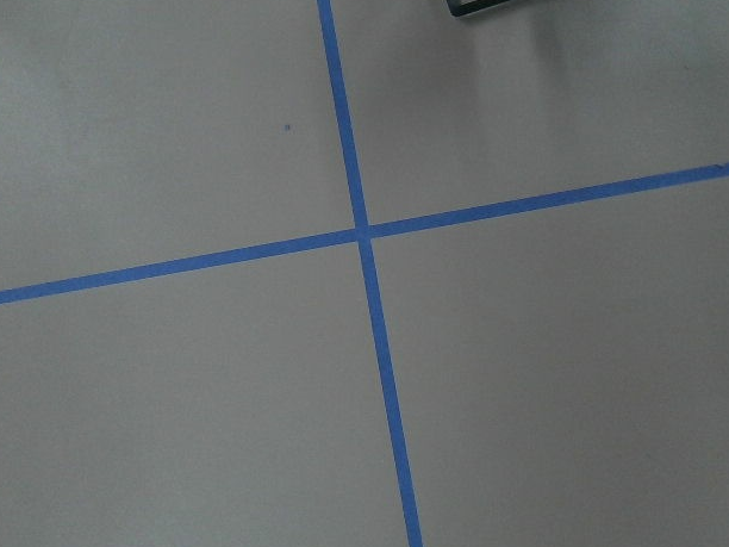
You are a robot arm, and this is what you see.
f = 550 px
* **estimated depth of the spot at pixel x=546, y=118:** 417 millimeters
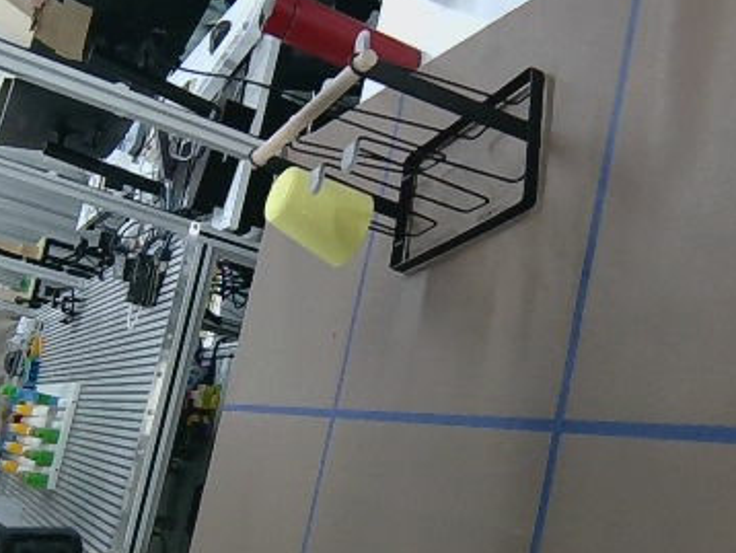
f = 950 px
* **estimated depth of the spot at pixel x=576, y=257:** 727 millimeters
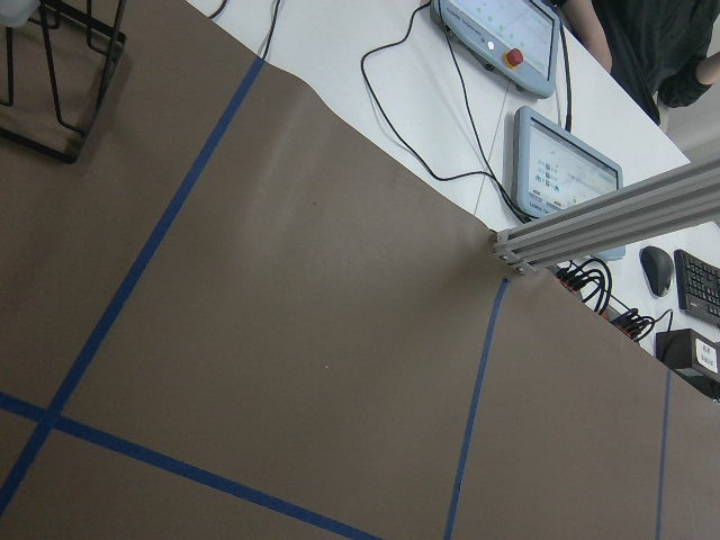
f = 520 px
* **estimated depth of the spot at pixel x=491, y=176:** 892 millimeters
